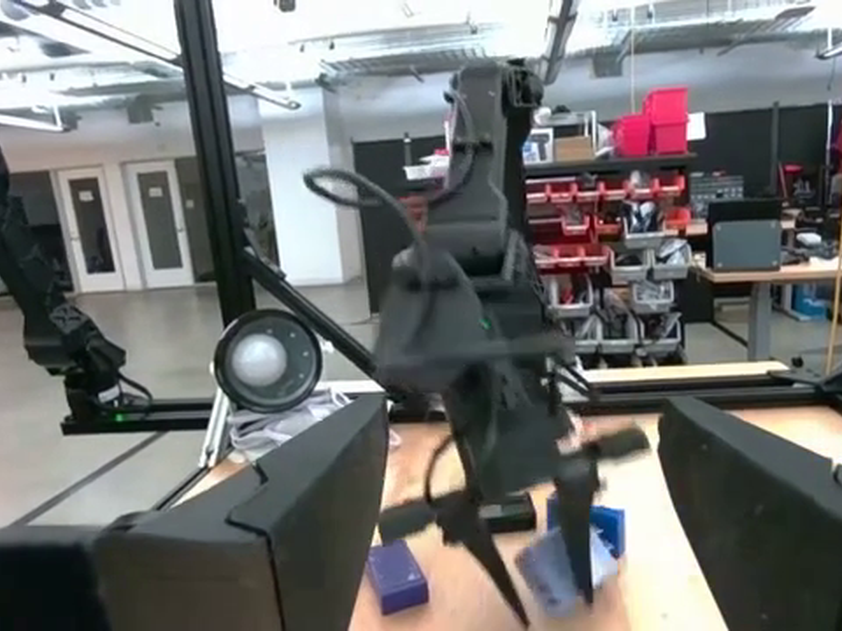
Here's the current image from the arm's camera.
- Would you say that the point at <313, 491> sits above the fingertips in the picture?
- No.
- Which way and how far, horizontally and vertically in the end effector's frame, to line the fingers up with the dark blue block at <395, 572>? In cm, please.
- You'd move 6 cm to the left and 26 cm down.
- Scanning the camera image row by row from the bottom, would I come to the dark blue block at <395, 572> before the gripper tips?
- Yes.
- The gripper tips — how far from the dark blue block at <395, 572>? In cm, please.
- It's 35 cm.
